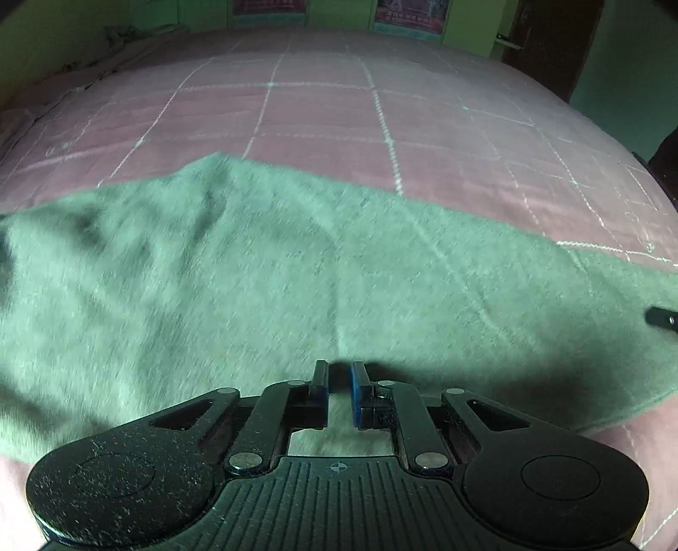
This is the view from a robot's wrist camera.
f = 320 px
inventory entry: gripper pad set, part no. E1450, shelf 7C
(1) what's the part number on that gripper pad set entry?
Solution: the part number is E1450.
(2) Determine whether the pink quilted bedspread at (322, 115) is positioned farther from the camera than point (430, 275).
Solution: yes
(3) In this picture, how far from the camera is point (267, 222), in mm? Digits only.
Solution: 219
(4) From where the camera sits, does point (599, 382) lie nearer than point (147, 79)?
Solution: yes
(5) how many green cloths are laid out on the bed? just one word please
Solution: one
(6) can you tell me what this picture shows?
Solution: a black gripper is in front of a green cloth spread out on a pink bedspread with white stitched lines, with a wall and a door in the background.
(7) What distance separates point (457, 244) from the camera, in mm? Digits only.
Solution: 222
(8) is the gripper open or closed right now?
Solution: it's open just a little, with a narrow gap between the fingertips.
